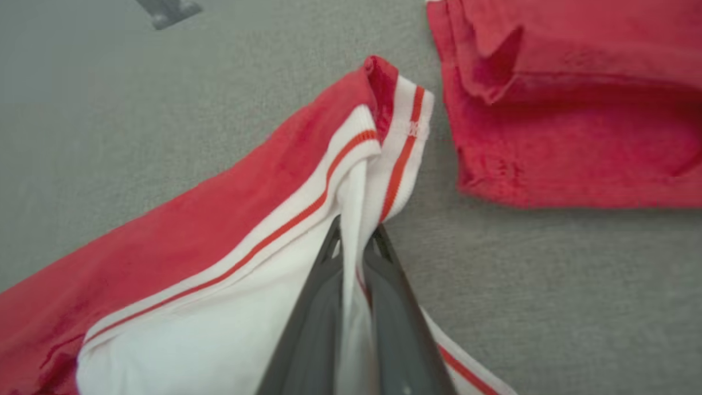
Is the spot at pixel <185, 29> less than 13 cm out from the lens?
no
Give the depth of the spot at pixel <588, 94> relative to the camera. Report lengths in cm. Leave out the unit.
9.2
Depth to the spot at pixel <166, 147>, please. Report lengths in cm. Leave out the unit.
19.4
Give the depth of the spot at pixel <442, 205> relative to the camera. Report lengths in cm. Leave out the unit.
14.1
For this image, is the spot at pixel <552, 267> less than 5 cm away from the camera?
no
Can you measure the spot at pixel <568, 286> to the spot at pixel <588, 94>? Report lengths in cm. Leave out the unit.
7.9
